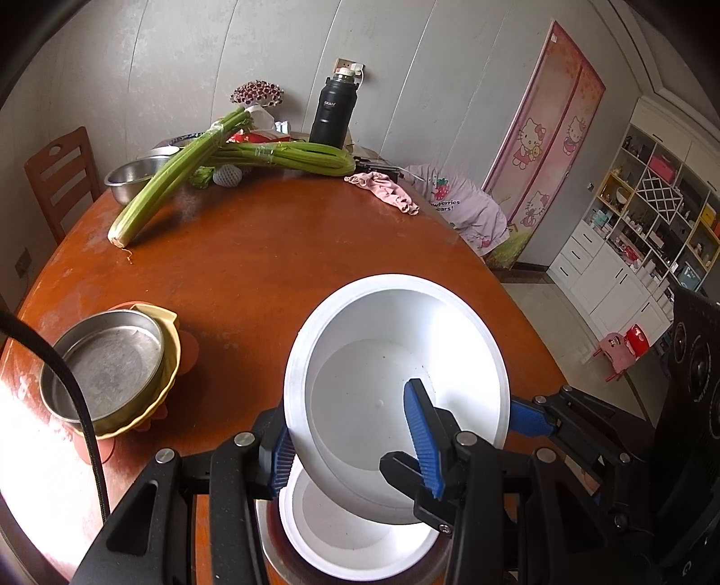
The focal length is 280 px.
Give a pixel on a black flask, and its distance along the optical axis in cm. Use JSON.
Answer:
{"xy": [335, 113], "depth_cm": 58.3}

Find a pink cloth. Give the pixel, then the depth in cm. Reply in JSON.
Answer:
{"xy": [385, 191], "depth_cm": 59.4}

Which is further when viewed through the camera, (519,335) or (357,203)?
(357,203)

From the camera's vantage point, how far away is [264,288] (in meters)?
0.316

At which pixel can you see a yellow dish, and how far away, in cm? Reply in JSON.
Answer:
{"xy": [169, 374], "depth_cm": 16.7}

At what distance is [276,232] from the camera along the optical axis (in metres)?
0.403

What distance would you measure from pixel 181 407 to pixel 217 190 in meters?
0.446

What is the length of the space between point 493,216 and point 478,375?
1275 mm

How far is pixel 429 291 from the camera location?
12.7cm

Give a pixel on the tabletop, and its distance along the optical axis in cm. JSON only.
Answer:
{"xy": [279, 252], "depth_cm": 37.1}

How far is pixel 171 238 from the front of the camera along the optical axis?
336 millimetres

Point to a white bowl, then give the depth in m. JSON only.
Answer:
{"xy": [396, 383], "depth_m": 0.150}

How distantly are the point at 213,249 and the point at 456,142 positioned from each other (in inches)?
54.89

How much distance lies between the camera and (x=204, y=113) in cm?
74.3

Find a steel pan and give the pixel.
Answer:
[106, 367]

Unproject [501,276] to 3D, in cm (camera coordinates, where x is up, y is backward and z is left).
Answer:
(34.5, -223.0, -130.3)

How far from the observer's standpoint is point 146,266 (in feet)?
0.943

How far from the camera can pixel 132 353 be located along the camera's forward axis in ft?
0.614

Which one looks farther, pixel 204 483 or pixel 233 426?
pixel 233 426

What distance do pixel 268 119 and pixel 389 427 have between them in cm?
74.3

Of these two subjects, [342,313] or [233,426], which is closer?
[342,313]

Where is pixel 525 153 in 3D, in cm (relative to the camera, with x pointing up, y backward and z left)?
(103.4, -131.1, -108.3)

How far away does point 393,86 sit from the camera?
0.895 metres
